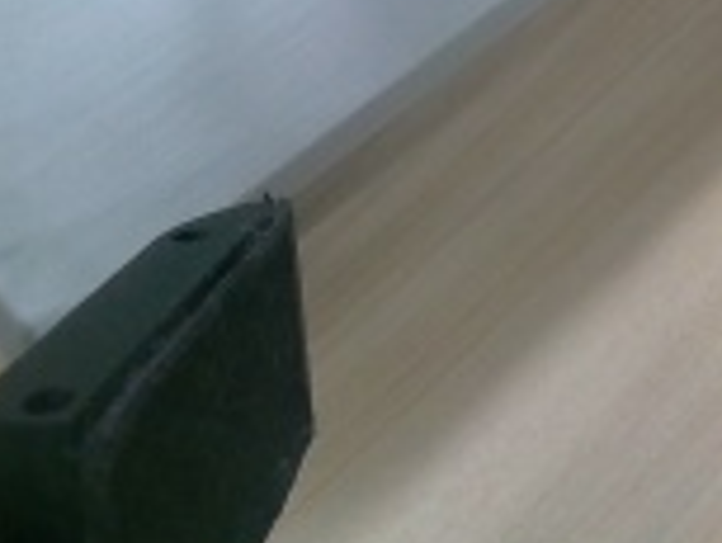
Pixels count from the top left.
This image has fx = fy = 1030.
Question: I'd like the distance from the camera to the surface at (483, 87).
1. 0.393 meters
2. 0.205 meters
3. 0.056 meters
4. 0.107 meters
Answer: 2

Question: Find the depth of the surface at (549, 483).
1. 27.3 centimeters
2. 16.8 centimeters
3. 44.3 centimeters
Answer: 2

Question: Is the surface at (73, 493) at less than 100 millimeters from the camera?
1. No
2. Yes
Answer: 2

